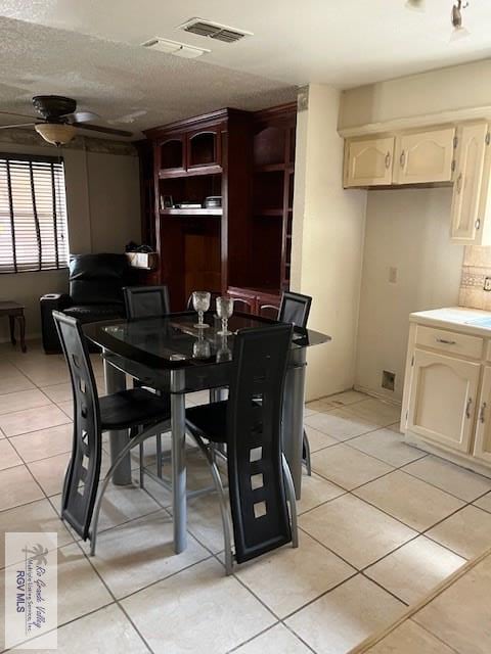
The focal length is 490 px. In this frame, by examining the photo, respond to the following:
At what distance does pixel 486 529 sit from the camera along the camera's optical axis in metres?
2.38

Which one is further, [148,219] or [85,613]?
[148,219]

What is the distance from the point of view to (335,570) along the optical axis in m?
2.08

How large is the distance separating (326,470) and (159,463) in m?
0.99

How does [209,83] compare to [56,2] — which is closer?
[56,2]

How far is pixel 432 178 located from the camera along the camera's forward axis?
3082 mm

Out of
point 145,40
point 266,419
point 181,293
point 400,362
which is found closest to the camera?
point 266,419

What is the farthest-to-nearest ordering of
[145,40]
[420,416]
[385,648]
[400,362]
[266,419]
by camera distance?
[400,362] > [420,416] > [145,40] > [266,419] > [385,648]

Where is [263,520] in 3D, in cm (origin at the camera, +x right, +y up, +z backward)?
(8, -85, -212)

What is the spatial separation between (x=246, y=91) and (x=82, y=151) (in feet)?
9.59

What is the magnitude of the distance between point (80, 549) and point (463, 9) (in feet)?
9.57

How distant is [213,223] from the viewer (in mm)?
5449

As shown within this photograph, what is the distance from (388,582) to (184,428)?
106 centimetres

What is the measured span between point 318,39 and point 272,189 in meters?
1.94

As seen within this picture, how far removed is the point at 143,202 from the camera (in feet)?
20.1

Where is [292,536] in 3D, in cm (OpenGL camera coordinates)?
(21, -96, -221)

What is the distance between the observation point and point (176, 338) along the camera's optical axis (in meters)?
2.51

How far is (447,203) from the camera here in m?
3.39

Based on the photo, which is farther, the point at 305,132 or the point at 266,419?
the point at 305,132

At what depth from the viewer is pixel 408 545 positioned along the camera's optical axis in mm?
2256

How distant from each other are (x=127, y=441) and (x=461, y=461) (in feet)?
6.57

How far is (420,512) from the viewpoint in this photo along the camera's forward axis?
2514 millimetres

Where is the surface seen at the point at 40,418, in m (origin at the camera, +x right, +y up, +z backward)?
(-1.52, -0.68, -3.60)
